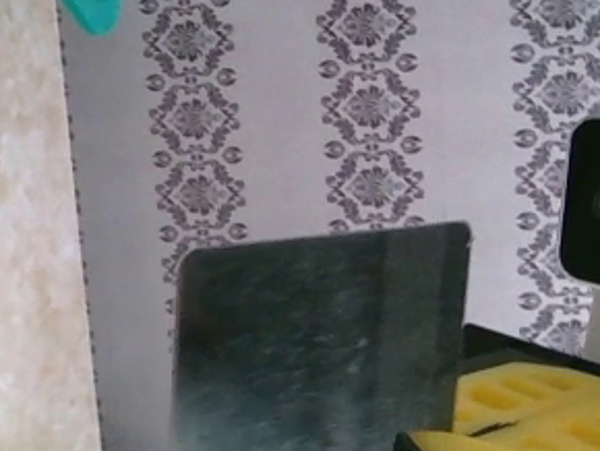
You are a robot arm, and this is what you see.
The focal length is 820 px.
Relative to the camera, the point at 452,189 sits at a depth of 62.5 centimeters.
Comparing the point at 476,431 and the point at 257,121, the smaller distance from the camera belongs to the point at 476,431.
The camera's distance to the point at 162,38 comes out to 61.4 centimeters.
